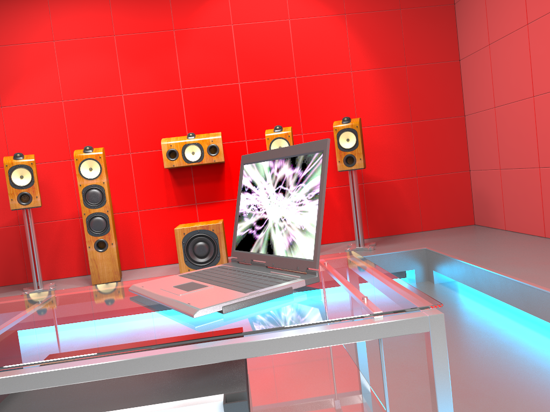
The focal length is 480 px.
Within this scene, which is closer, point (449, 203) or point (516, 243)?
point (516, 243)

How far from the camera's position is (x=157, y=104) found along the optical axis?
4.10m

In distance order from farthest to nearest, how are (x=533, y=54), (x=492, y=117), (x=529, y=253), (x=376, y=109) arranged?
(x=376, y=109) → (x=492, y=117) → (x=533, y=54) → (x=529, y=253)

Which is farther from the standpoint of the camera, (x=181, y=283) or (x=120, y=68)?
(x=120, y=68)

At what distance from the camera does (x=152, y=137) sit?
162 inches

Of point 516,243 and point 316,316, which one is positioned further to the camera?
point 516,243

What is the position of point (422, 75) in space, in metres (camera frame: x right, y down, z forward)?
(1.32, -1.17, 4.28)

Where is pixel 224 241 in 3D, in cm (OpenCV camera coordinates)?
(-38, 27, 361)

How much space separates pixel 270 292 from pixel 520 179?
334cm

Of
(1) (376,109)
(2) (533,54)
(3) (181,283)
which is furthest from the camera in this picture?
(1) (376,109)

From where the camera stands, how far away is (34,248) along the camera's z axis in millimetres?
3585

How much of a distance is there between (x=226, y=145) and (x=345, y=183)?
1105 mm

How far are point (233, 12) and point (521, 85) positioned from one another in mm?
2376

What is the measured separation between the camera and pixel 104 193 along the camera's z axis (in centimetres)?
358

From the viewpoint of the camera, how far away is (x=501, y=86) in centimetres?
371

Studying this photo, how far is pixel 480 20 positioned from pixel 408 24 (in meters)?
0.61

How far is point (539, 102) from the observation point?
3.29m

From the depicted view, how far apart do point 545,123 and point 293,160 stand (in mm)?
2883

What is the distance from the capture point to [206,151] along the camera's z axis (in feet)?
12.9

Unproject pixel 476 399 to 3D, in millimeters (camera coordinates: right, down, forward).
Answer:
(751, 721, 1779)

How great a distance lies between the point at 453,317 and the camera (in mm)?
2699

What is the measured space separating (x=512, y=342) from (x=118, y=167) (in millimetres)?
3230

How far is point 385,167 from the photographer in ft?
14.1
